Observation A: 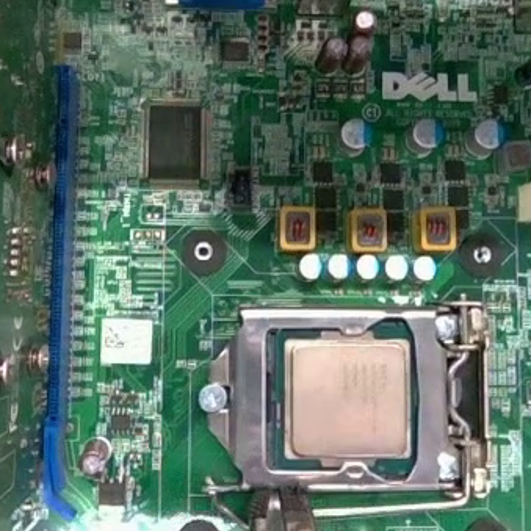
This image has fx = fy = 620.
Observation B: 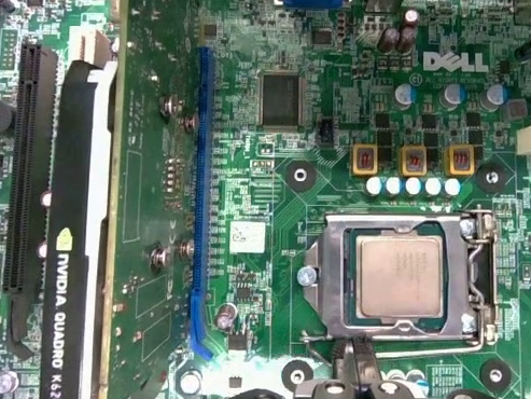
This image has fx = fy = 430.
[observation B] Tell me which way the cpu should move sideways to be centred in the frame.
left
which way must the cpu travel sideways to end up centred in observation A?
left
